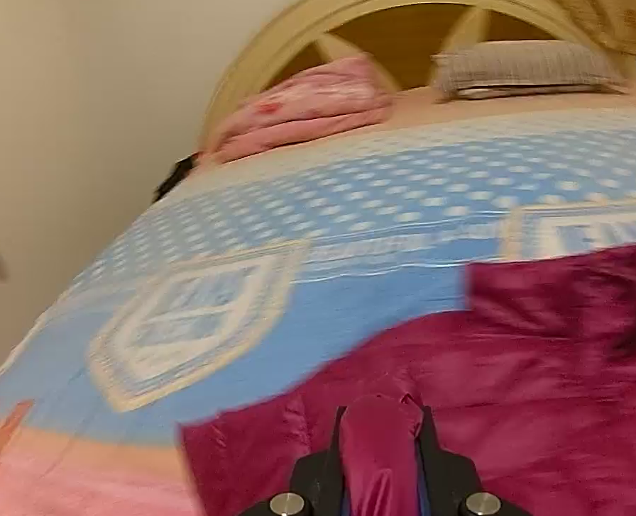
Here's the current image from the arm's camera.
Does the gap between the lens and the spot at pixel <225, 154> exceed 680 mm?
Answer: Yep.
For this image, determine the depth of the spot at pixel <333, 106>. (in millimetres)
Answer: 1278 mm.
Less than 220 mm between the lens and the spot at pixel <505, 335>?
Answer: Nope.
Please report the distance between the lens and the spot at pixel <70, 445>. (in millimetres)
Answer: 412 mm.
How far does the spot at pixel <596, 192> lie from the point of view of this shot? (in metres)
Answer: 0.56 m.
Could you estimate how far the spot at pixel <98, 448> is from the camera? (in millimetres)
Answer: 398 mm.
